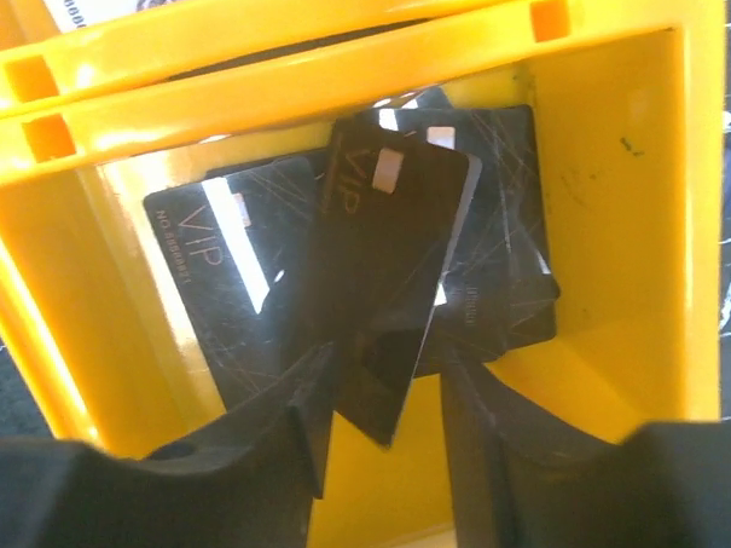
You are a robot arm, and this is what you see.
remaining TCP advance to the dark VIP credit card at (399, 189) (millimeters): 30
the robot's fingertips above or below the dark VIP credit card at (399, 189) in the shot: below
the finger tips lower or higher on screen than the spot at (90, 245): lower
